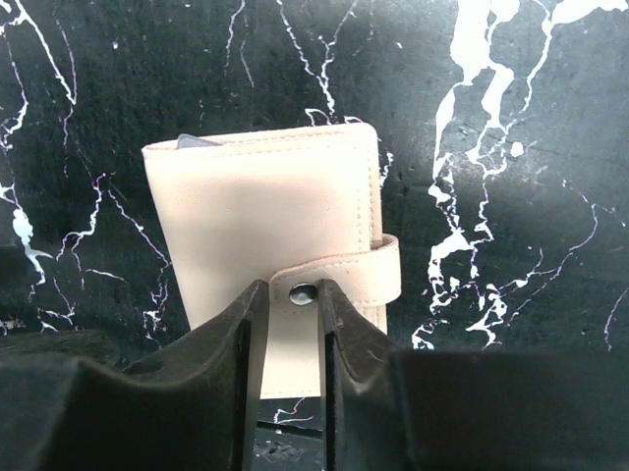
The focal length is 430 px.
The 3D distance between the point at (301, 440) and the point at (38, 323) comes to 14 cm.
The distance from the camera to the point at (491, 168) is 14 cm.
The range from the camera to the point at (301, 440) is 21 cm.
